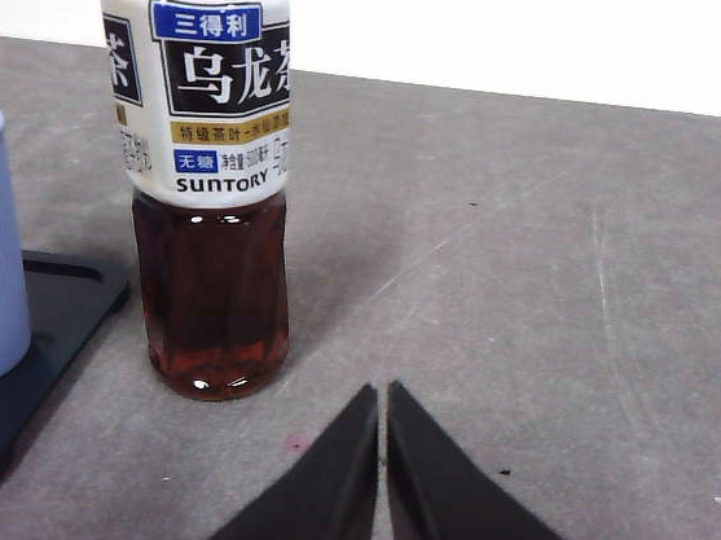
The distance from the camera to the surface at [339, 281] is 14 inches.
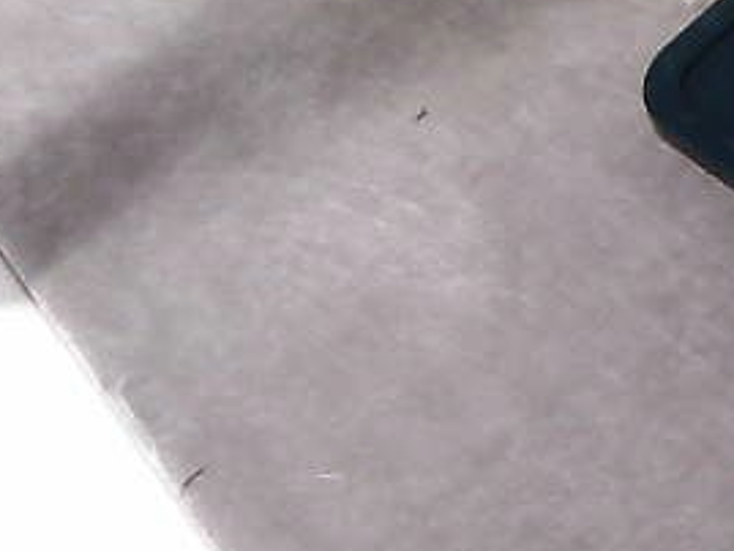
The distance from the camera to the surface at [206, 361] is 17 inches.
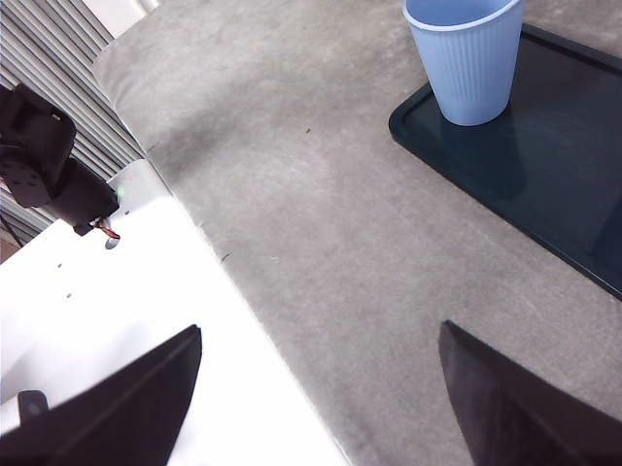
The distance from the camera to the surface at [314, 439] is 12 inches.
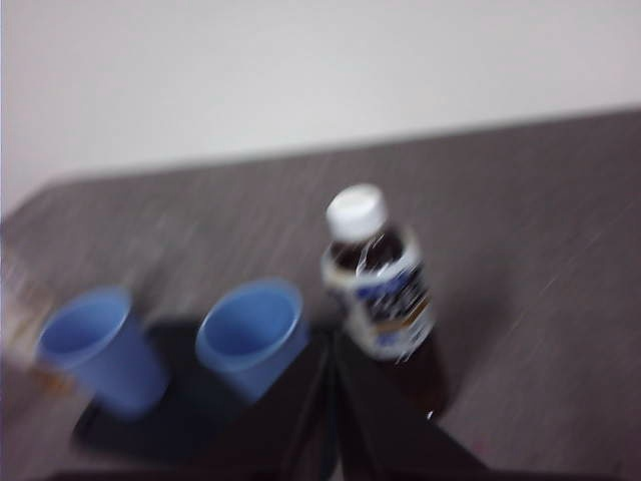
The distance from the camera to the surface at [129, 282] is 25 inches.
